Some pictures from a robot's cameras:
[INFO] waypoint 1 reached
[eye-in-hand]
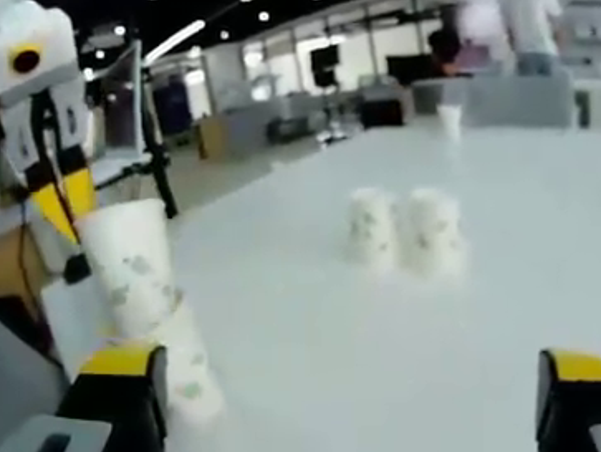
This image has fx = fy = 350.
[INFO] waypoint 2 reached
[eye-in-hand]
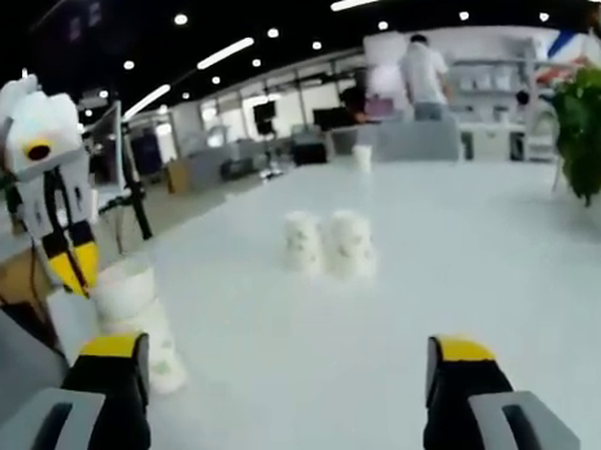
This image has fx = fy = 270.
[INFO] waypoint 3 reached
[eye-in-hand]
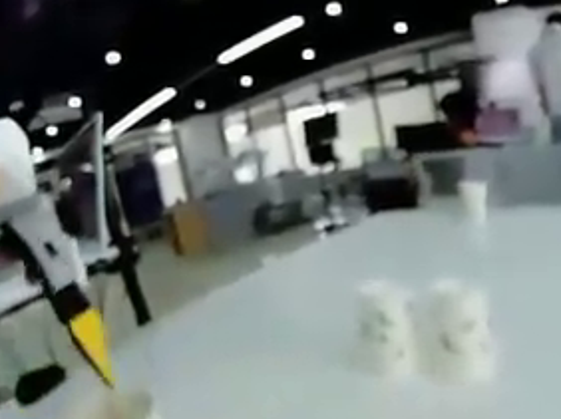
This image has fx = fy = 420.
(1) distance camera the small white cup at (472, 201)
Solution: 37.6in or so.
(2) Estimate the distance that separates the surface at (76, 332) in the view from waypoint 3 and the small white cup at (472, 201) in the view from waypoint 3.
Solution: It comes to 37.0in.
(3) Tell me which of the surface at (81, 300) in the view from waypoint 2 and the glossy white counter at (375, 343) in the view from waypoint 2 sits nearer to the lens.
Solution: The glossy white counter at (375, 343) in the view from waypoint 2, it seems.
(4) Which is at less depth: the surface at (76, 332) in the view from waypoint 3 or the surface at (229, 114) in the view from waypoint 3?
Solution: The surface at (76, 332) in the view from waypoint 3 is nearer the lens.
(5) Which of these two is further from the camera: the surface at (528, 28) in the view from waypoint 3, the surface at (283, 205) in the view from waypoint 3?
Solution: Probably the surface at (283, 205) in the view from waypoint 3.
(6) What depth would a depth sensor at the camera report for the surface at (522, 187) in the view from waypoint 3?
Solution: That's 40.8in.
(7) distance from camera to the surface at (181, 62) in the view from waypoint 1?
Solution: Looks like 224.0in.
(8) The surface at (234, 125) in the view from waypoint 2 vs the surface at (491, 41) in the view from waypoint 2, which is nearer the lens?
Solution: That's the surface at (491, 41) in the view from waypoint 2.
